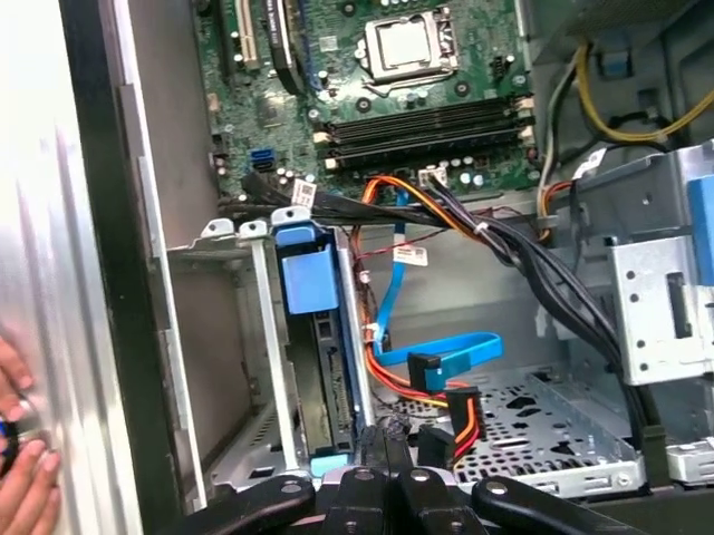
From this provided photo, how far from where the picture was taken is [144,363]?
185 millimetres

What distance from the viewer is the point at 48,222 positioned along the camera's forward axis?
36.8 cm

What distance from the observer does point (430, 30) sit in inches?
12.85

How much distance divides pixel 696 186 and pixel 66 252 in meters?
0.427

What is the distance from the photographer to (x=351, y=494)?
10.4cm

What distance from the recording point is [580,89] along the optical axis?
0.307 meters

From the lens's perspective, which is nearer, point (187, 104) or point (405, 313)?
point (187, 104)

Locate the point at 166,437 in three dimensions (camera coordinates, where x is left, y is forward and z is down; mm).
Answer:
(80, 186, 69)

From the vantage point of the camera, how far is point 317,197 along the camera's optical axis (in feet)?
0.877

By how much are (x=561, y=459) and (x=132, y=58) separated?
10.68 inches

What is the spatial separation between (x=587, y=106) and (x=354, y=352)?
239mm

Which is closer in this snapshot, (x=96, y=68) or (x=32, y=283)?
(x=96, y=68)

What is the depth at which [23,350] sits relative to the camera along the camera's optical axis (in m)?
0.370

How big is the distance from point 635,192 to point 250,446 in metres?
0.242

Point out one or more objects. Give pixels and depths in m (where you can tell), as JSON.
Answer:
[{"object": "motherboard", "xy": [379, 90], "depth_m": 0.333}, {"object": "blue cable", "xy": [446, 357]}, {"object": "drive cage", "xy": [280, 369], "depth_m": 0.202}]

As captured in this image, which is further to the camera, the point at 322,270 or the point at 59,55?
the point at 59,55

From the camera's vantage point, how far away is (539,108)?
0.336 metres

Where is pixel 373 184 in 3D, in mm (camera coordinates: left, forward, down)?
(-12, 301, -61)
